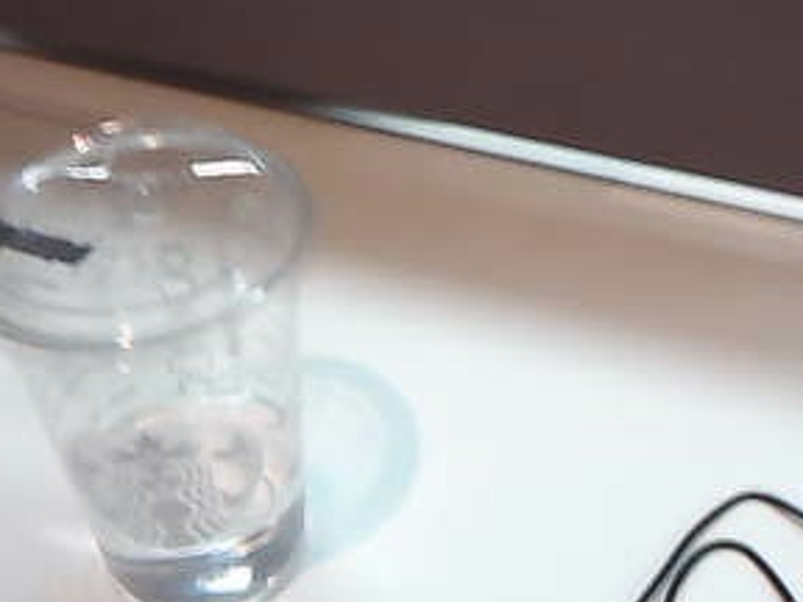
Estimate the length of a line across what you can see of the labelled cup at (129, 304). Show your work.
Real span ≈ 15.0 cm
Edge pixels: (124, 585), (133, 123)
Span in pixels = √((133 - 124)² + (585 - 123)²) = 462 px
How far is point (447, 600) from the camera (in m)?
0.426
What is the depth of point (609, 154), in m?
0.581
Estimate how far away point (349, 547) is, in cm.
44.2
